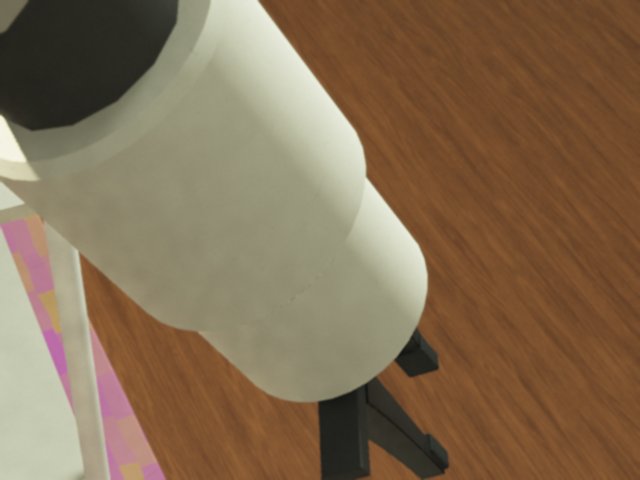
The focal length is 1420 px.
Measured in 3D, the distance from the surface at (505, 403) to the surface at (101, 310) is two feet.
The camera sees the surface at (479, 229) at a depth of eight feet.
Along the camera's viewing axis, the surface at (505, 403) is seven feet out.
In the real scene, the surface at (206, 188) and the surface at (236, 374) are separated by six feet, point to point.
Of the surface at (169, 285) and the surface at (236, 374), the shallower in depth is the surface at (169, 285).
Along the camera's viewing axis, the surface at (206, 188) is one foot out.
